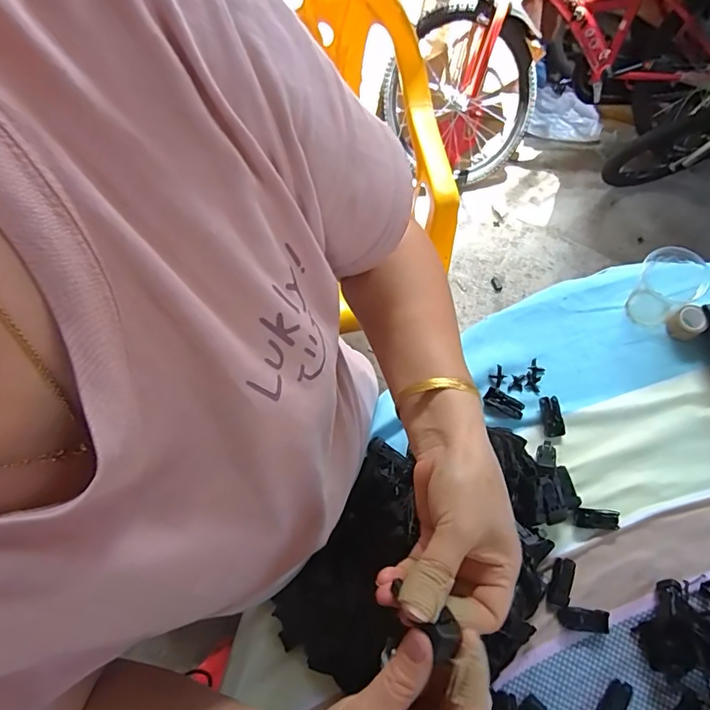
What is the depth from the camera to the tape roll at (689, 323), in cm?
54.6
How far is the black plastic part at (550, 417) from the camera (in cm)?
52.3
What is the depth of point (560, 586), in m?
0.469
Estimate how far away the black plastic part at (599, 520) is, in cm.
49.2
